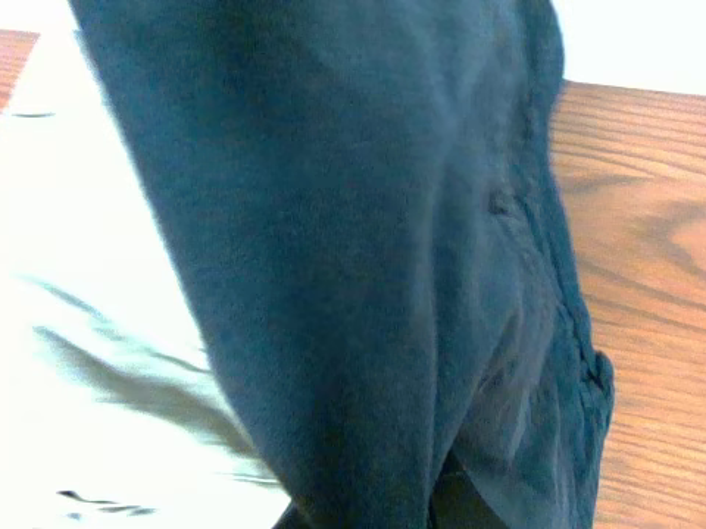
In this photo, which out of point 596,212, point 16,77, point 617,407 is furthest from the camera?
point 16,77

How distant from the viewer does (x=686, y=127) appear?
297mm

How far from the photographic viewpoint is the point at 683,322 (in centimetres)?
27.2

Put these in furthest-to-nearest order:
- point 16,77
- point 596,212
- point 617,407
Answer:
1. point 16,77
2. point 596,212
3. point 617,407

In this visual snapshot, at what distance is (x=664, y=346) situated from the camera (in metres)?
0.27

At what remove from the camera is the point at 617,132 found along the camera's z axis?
1.000 ft

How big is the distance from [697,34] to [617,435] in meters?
0.24

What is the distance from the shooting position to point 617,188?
297mm

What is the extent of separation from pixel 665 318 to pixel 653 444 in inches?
2.93

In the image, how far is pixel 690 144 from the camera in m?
0.29

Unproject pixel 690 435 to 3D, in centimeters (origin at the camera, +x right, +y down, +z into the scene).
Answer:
(19.4, 9.8, 25.8)

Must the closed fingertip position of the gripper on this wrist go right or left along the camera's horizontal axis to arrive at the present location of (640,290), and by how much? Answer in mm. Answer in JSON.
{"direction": "right", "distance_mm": 171}

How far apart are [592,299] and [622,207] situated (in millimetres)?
64

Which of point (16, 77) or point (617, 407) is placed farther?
point (16, 77)

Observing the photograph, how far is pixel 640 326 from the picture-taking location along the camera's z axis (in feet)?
0.90

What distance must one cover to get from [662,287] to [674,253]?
0.92 inches

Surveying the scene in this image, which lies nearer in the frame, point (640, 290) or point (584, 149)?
point (640, 290)

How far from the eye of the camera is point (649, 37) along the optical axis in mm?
272

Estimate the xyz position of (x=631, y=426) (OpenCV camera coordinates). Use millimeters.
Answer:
(162, 95, 264)

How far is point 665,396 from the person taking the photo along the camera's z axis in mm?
265

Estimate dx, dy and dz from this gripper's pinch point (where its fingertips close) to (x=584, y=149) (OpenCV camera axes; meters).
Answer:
(0.148, -0.111, 0.211)

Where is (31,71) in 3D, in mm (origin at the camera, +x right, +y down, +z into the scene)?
(-244, -147, 380)

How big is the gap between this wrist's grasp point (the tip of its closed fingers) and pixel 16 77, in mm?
435

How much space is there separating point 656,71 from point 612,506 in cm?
26.7

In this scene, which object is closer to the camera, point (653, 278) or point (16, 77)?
point (653, 278)

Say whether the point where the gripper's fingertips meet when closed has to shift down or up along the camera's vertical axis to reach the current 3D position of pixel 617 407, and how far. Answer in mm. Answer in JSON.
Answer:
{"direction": "down", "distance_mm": 50}
